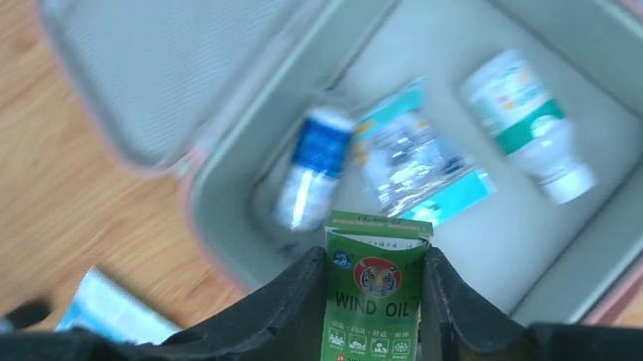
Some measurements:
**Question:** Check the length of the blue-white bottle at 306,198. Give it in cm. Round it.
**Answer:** 9cm.

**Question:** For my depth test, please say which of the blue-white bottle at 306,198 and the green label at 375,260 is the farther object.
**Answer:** The blue-white bottle.

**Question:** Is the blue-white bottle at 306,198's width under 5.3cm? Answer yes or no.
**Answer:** Yes.

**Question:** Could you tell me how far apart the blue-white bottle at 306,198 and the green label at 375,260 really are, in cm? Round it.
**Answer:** 17cm.

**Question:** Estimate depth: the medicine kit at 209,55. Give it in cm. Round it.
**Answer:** 25cm.

